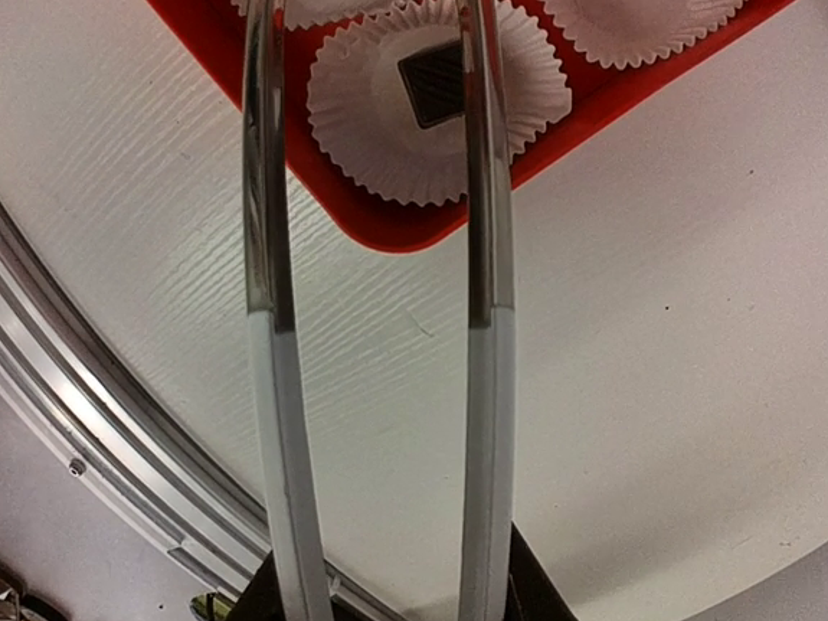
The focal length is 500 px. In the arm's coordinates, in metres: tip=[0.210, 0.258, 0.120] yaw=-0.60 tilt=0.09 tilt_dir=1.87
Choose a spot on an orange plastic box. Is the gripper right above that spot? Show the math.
Orange plastic box: at (393, 229)
Going straight down, the gripper lands at: (415, 295)
Error right in the image ≈ -0.006 m
Error up in the image ≈ 0.042 m
Image right, in the arm's axes = (cos(yaw), sin(yaw)) = (cos(-0.60), sin(-0.60)) = (0.825, -0.565)
Image up, in the arm's axes = (-sin(yaw), cos(yaw)) = (0.565, 0.825)
Move = error right * image right + error up * image up = -0.006 * (0.825, -0.565) + 0.042 * (0.565, 0.825) = (0.019, 0.038) m
Target = tip + move = (0.210, 0.258) + (0.019, 0.038) = (0.229, 0.296) m
Length of the move = sqrt(0.019^2 + 0.038^2) = 0.042 m
Lined up (within 0.02 m)? 0.042 >= 0.02, so no
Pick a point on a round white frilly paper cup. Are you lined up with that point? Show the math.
Round white frilly paper cup: at (365, 139)
Going straight down, the gripper lands at: (415, 295)
Error right in the image ≈ -0.017 m
Error up in the image ≈ 0.067 m
Image right, in the arm's axes = (cos(yaw), sin(yaw)) = (cos(-0.60), sin(-0.60)) = (0.825, -0.565)
Image up, in the arm's axes = (-sin(yaw), cos(yaw)) = (0.565, 0.825)
Move = error right * image right + error up * image up = -0.017 * (0.825, -0.565) + 0.067 * (0.565, 0.825) = (0.024, 0.065) m
Target = tip + move = (0.210, 0.258) + (0.024, 0.065) = (0.234, 0.323) m
Length of the move = sqrt(0.024^2 + 0.065^2) = 0.069 m
Lined up (within 0.02 m)? 0.069 >= 0.02, so no
